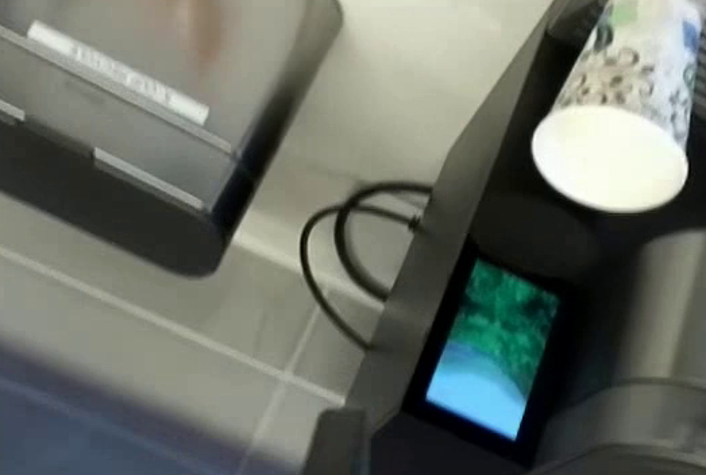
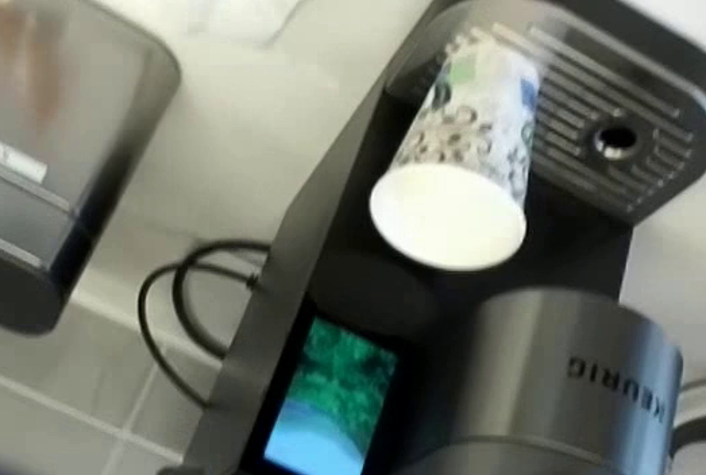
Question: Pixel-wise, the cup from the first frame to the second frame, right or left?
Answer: Left.

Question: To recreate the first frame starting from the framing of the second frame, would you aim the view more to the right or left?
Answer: Left.

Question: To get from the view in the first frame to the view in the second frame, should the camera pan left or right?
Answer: Right.

